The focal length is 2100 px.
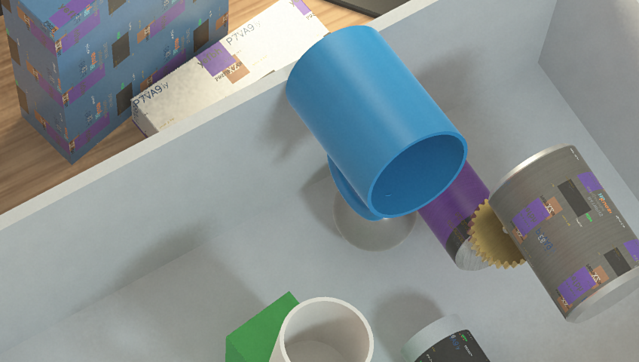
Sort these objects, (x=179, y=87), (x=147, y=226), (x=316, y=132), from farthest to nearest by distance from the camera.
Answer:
(x=179, y=87)
(x=147, y=226)
(x=316, y=132)

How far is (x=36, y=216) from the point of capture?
144.0cm

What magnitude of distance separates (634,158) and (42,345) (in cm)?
48.7

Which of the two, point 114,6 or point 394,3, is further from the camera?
point 394,3

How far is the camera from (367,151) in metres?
1.425

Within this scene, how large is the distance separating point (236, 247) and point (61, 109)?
180 millimetres

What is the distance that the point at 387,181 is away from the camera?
149.1 cm

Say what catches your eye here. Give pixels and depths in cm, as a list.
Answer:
- mug [374,124]: 142.7 cm

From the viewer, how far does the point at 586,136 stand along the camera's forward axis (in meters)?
1.719

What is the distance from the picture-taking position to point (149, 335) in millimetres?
1629

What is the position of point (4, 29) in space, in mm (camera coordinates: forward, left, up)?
(1737, 261, 126)

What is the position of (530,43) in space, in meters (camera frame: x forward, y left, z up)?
(1.697, -0.170, 0.111)

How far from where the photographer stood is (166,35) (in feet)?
5.396

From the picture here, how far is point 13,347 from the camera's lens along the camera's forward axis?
1620 millimetres

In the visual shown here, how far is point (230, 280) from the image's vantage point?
1.651 metres

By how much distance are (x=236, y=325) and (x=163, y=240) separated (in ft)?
0.299

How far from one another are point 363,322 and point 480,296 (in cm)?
20.5

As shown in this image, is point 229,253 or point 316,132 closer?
point 316,132
